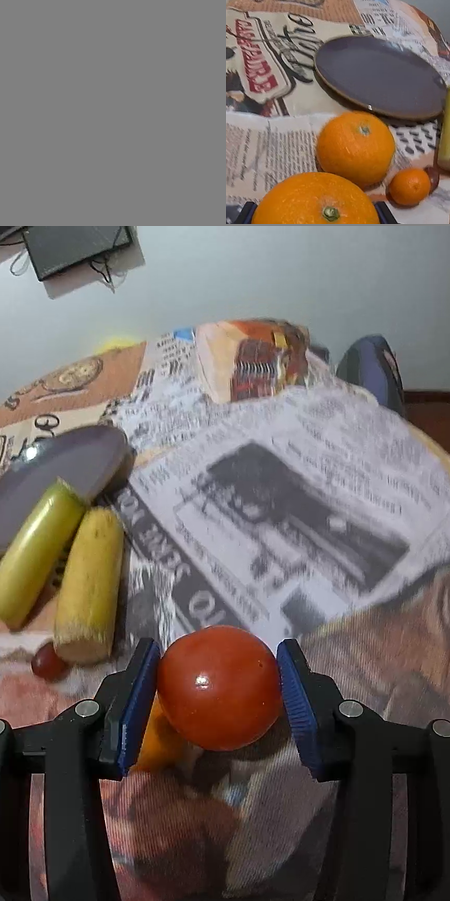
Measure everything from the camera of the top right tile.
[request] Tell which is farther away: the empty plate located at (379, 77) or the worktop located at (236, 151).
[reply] empty plate
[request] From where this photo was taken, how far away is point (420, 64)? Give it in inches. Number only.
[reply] 12.6
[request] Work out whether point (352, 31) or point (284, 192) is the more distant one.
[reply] point (352, 31)
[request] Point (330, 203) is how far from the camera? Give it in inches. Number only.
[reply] 3.2
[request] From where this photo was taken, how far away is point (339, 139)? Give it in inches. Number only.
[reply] 5.7
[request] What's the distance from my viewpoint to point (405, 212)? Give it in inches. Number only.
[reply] 5.7
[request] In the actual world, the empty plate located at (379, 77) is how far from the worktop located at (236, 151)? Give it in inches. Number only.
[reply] 8.2
